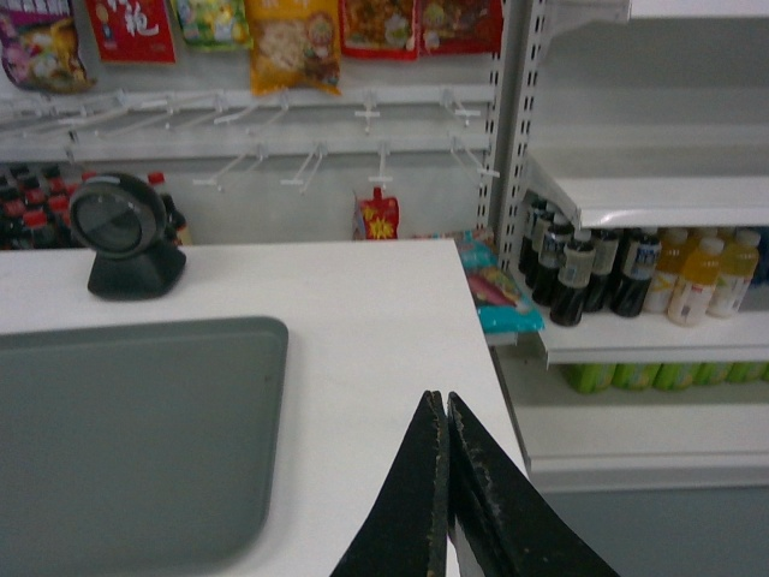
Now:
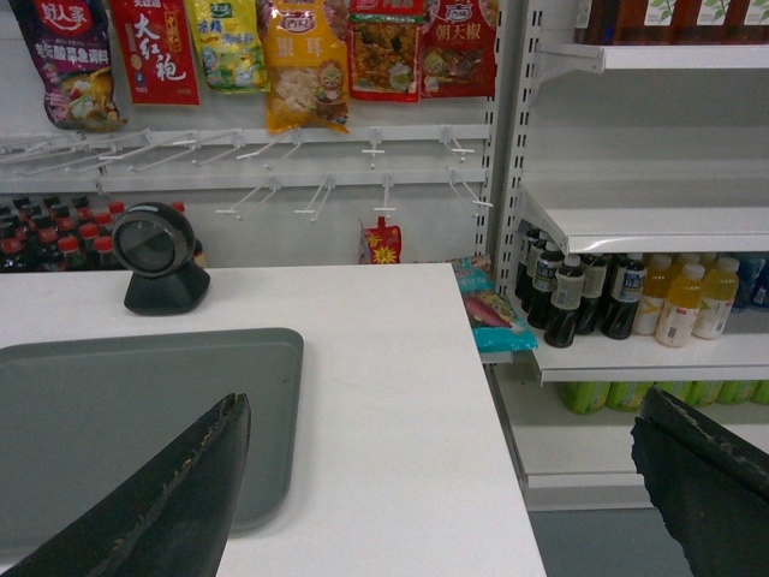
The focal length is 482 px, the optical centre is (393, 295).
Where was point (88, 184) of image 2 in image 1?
[58, 152]
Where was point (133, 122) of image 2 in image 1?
[103, 82]
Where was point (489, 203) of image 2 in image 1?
[493, 172]
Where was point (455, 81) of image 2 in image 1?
[458, 36]
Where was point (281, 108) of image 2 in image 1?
[266, 67]
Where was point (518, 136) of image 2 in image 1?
[525, 98]
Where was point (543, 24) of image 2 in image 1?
out of view
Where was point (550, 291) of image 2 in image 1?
[558, 267]
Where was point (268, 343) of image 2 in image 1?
[249, 333]
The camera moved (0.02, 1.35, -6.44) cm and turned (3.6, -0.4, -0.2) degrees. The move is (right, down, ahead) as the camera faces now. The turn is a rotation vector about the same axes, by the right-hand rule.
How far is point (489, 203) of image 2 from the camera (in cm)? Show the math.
Same point in image 1: (493, 172)
Lens distortion: small
Corrected for the turn = (493, 172) rotated by (-3.6, 0.4, 0.2) degrees = (495, 204)
Parallax in x = 495 - 489 = 6 px, too small to triangulate
Depth ≈ 116.0 cm
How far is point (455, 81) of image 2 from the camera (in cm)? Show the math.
Same point in image 1: (458, 36)
Lens distortion: small
Corrected for the turn = (458, 36) rotated by (-3.6, 0.4, 0.2) degrees = (460, 74)
Parallax in y = 74 - 81 = -7 px, too small to triangulate
Depth ≈ 97.4 cm
